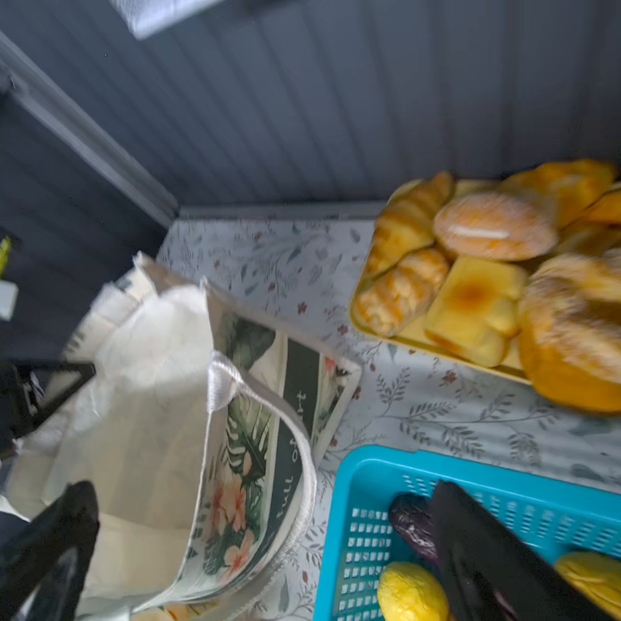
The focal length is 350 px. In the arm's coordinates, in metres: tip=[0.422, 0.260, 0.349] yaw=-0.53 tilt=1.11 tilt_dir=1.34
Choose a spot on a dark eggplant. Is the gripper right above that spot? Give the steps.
Dark eggplant: at (411, 520)
Where the gripper would land: (435, 523)
Gap right in the image ≈ -0.013 m
Gap up in the image ≈ 0.003 m
Image right, in the arm's axes = (cos(yaw), sin(yaw)) = (cos(-0.53), sin(-0.53)) = (0.863, -0.506)
Image up, in the arm's axes = (-sin(yaw), cos(yaw)) = (0.506, 0.863)
Move = gap right × image right + gap up × image up = -0.013 × (0.863, -0.506) + 0.003 × (0.506, 0.863) = (-0.010, 0.009) m
New position = tip + move = (0.422, 0.260) + (-0.010, 0.009) = (0.412, 0.269) m
Length of the move = √((-0.010)² + 0.009²) = 0.013 m
Lined up (within 0.02 m)? 0.013 < 0.02, so yes
